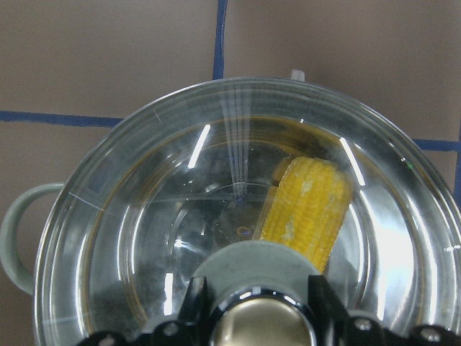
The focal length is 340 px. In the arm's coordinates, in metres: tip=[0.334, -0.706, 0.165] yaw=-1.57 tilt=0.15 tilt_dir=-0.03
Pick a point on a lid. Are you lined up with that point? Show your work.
Lid: pixel (171, 189)
Where the gripper would land: (256, 293)
Offset right in the image ≈ -0.056 m
Offset up in the image ≈ 0.050 m
Image right, in the arm's axes = (cos(yaw), sin(yaw)) = (cos(-1.57), sin(-1.57)) = (0.001, -1.000)
Image up, in the arm's axes = (-sin(yaw), cos(yaw)) = (1.000, 0.001)
Move = offset right · image right + offset up · image up = -0.056 · (0.001, -1.000) + 0.050 · (1.000, 0.001) = (0.050, 0.056) m
New position = tip + move = (0.334, -0.706) + (0.050, 0.056) = (0.384, -0.650) m
Distance to move = √(0.050² + 0.056²) = 0.075 m
Lined up (within 0.02 m)? 0.075 ≥ 0.02, so no
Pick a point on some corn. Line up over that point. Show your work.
Corn: pixel (310, 205)
Where the gripper would land: (256, 293)
Offset right in the image ≈ 0.041 m
Offset up in the image ≈ 0.037 m
Image right, in the arm's axes = (cos(yaw), sin(yaw)) = (cos(-1.57), sin(-1.57)) = (0.001, -1.000)
Image up, in the arm's axes = (-sin(yaw), cos(yaw)) = (1.000, 0.001)
Move = offset right · image right + offset up · image up = 0.041 · (0.001, -1.000) + 0.037 · (1.000, 0.001) = (0.037, -0.041) m
New position = tip + move = (0.334, -0.706) + (0.037, -0.041) = (0.371, -0.747) m
Distance to move = √(0.037² + (-0.041)²) = 0.055 m
Lined up already (within 0.02 m)? 0.055 ≥ 0.02, so no
